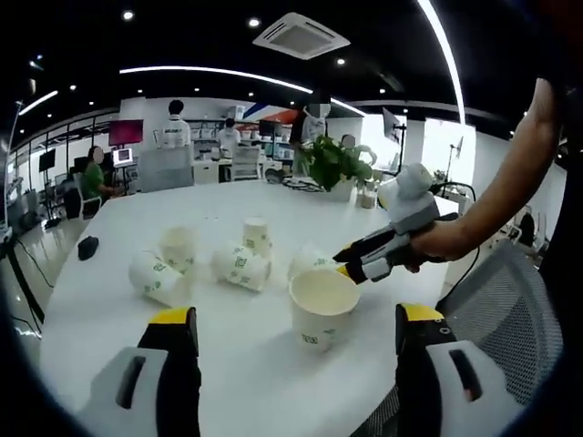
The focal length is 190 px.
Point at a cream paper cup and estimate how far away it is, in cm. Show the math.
Location: (256, 236)
Endpoints: (243, 236), (269, 238)
Apparent span = sqrt((269 - 243)**2 + (238 - 236)**2) = 26 px
True span ~ 4.8 cm
Depth = focal length * true span / apparent span = 190 * 4.8 / 26 = 35.1 cm
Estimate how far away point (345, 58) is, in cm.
269.2
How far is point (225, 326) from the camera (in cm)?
22.0
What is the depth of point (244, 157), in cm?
301.3
